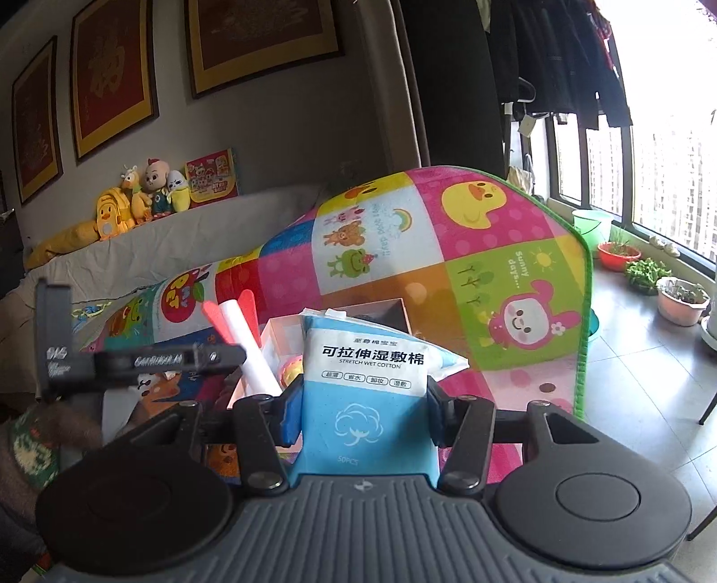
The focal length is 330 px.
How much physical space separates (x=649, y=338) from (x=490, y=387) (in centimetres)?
142.8

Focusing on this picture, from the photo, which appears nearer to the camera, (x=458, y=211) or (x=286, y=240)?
(x=458, y=211)

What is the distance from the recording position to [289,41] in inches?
40.98

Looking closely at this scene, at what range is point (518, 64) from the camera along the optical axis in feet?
3.382

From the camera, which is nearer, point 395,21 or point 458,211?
point 458,211

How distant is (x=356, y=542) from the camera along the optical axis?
1.65 inches

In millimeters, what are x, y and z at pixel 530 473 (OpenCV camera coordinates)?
(34, 35, 55)

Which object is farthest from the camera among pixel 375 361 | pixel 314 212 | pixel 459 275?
pixel 314 212

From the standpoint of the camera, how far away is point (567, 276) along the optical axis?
17.83 inches

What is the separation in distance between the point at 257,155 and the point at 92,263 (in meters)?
1.022

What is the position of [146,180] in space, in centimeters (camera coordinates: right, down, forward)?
(-101.4, -56.4, 124.7)

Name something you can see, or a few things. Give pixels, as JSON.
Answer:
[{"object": "rocket", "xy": [249, 345]}]

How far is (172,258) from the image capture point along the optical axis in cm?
121.2

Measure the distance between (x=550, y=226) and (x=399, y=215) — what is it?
26.3 cm

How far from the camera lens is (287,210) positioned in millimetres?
1129

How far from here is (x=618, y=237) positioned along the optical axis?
1.933 m

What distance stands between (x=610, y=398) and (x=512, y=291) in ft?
2.968

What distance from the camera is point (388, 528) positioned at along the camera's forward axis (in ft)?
0.148
